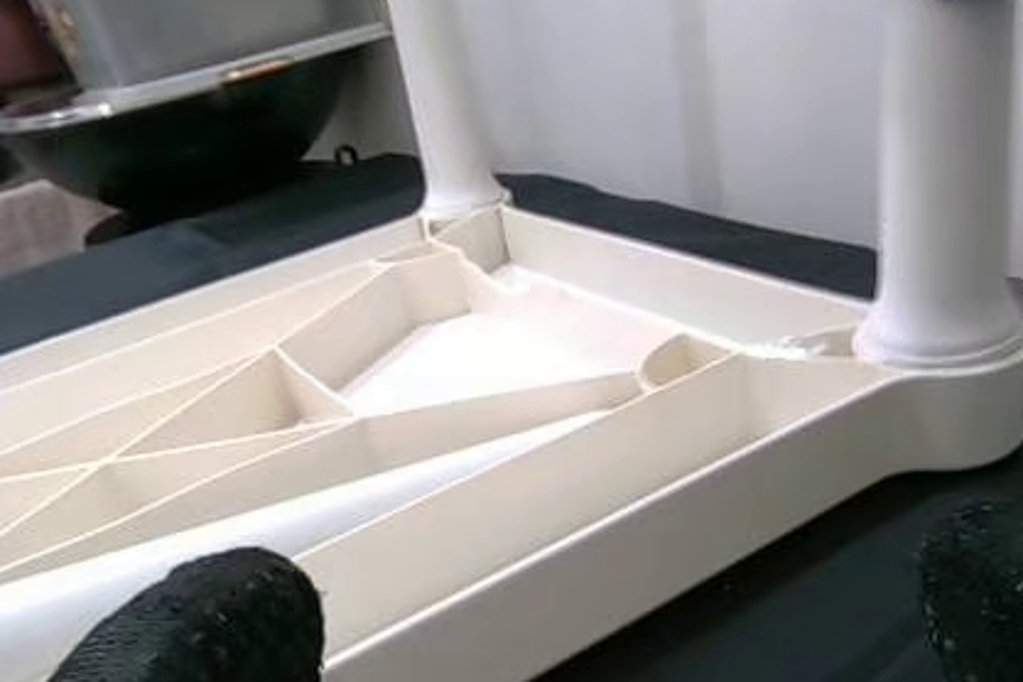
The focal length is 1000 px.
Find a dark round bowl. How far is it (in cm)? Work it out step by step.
Pixel: (251, 148)
Edges: (31, 167), (323, 126)
Apparent size = sqrt((323 - 31)^2 + (167 - 126)^2) = 295 px
Real size ≈ 26.1 cm
Distance from the camera = focal length * real size / apparent size = 1000 * 26.1 / 295 = 88.5 cm
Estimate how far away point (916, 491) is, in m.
0.320
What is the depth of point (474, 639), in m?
0.246
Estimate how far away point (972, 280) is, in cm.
30.0
